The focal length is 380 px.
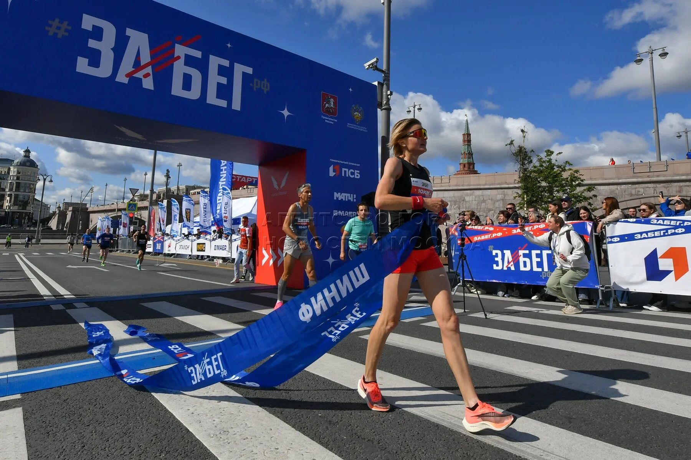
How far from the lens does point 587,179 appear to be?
2544 centimetres

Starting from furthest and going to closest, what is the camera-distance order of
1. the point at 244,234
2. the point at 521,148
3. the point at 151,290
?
the point at 521,148
the point at 244,234
the point at 151,290

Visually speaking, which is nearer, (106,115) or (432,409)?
(432,409)

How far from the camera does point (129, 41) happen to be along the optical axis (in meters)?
7.18

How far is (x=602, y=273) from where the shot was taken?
7.77m

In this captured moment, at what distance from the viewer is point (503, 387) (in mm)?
2896

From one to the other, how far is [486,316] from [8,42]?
882 cm

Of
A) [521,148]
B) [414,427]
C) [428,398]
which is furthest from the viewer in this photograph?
[521,148]

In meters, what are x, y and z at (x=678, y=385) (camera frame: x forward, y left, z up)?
(2.96, -2.59, -1.21)

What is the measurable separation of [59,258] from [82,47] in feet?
74.3

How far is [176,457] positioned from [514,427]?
187 cm

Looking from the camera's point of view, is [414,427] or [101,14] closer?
[414,427]

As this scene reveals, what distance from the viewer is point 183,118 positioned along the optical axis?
773 centimetres

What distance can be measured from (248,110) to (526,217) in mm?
18978

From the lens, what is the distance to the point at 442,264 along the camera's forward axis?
100 inches

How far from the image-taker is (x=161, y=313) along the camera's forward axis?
595 cm

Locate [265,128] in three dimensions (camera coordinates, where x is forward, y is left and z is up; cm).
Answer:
(895, 187, 240)

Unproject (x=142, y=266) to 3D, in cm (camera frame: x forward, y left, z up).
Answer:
(1728, 923, -168)

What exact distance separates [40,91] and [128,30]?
6.44 ft

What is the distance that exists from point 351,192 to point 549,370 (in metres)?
7.86

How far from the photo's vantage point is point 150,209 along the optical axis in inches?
1271

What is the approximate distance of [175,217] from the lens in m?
29.7

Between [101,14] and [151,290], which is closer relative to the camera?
[101,14]
